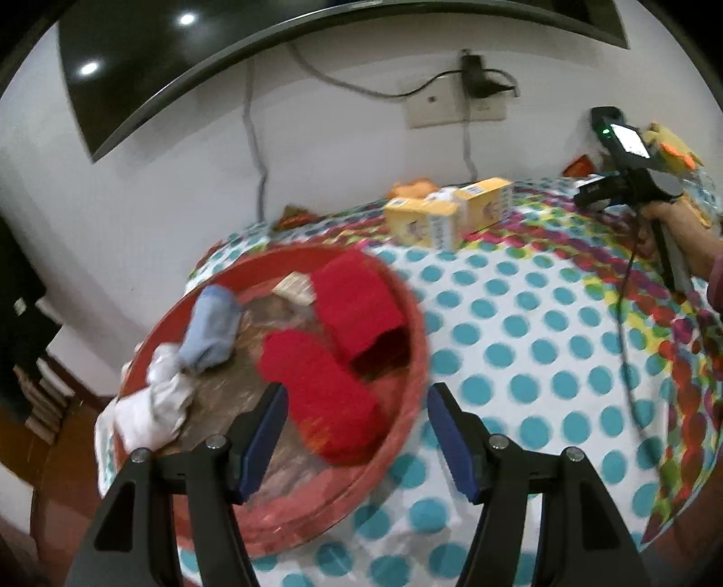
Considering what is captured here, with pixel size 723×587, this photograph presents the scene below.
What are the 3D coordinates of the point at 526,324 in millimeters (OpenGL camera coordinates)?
(144, -11, -205)

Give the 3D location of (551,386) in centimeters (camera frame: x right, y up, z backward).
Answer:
(14.1, -5.5, -16.1)

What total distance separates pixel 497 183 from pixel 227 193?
17.40 inches

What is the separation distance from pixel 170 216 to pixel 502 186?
1.931 feet

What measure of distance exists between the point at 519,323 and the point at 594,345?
74 millimetres

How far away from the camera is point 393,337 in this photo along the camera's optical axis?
204 mm

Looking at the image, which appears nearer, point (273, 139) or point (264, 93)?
point (264, 93)

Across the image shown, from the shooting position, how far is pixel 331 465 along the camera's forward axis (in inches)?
6.57

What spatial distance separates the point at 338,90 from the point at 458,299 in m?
0.355

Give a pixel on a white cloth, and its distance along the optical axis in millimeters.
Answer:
(154,402), 195 millimeters

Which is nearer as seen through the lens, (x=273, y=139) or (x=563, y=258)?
(x=563, y=258)

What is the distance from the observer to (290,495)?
0.156m

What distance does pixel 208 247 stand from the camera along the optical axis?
0.509 m

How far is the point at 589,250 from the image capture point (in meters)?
0.239

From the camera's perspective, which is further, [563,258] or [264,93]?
[264,93]

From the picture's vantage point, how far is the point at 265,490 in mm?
161

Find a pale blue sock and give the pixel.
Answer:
(213,330)

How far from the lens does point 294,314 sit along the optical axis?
0.963 ft

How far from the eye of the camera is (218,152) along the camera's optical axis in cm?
37.8

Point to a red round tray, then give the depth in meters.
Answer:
(418, 325), 0.188 meters
